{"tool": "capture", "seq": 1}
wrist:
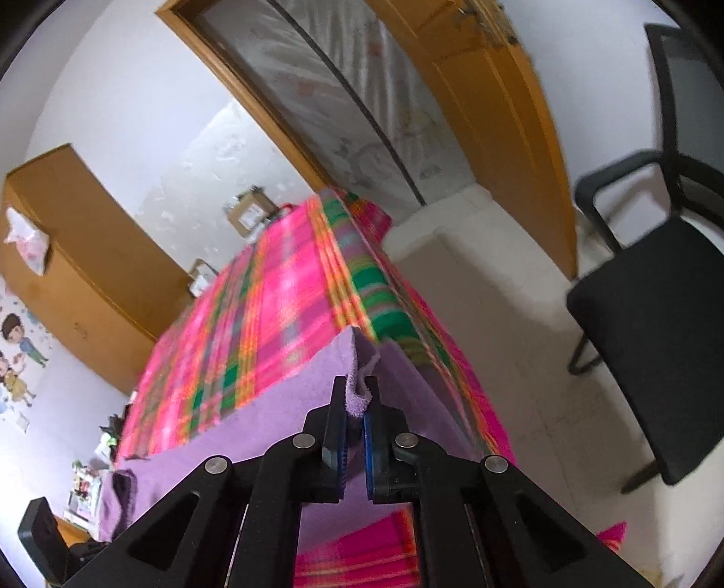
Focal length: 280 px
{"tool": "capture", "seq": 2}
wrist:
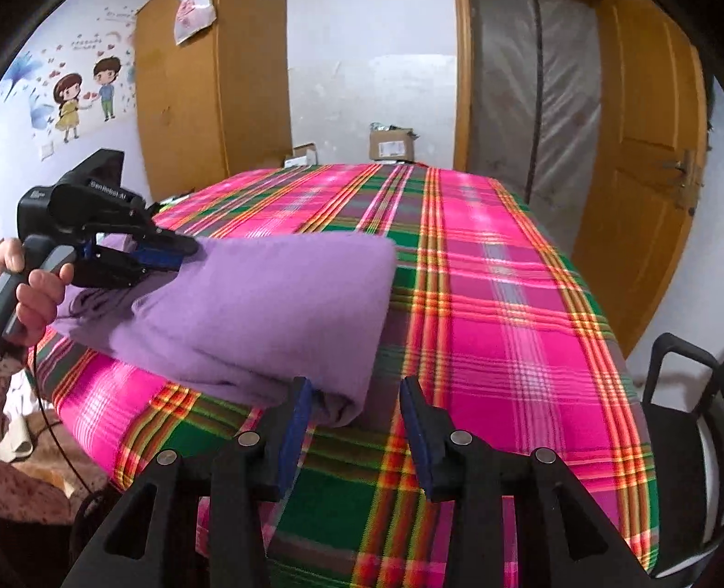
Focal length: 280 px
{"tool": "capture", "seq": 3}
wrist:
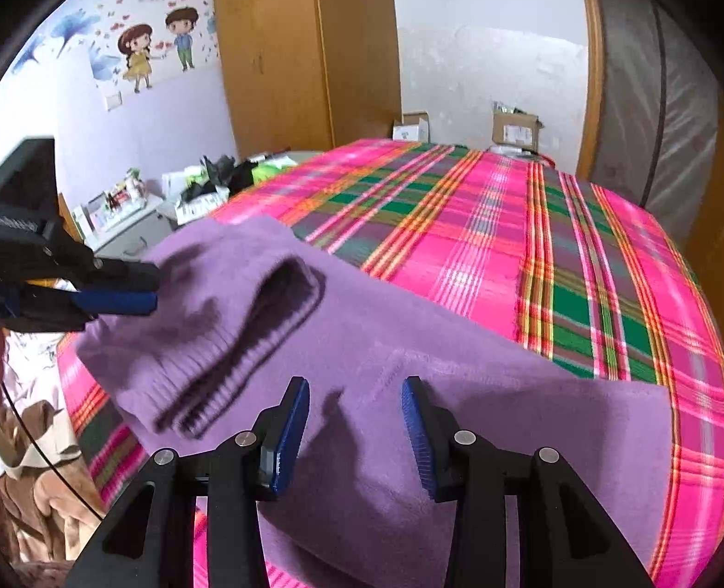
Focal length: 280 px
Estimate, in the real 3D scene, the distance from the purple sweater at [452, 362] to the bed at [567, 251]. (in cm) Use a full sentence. The direct distance between the purple sweater at [452, 362] and the bed at [567, 251] works out to 21.1 cm.
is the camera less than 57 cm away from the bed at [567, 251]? Yes.
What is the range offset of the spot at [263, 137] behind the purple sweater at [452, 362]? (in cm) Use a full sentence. Relative to the purple sweater at [452, 362], the spot at [263, 137] is further back by 113.7 cm.
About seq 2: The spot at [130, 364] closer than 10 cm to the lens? No.
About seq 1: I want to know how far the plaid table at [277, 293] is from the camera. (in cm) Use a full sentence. The z-distance from the camera to the plaid table at [277, 293] is 39.6 cm.
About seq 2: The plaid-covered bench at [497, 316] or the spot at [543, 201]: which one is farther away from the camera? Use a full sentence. Seen from the camera, of the plaid-covered bench at [497, 316] and the spot at [543, 201] the further one is the spot at [543, 201].
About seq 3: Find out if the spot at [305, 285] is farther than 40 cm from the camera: No.
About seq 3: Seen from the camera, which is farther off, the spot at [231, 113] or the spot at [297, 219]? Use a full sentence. Out of the spot at [231, 113] and the spot at [297, 219], the one further from the camera is the spot at [231, 113].
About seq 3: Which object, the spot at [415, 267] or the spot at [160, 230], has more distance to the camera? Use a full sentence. Of the spot at [415, 267] and the spot at [160, 230], the one sitting further away is the spot at [160, 230].
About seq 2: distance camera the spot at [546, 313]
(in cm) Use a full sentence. The range from the camera to the spot at [546, 313] is 20.5 cm.
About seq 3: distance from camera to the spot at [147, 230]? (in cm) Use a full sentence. Looking through the camera, the spot at [147, 230] is about 86.5 cm away.
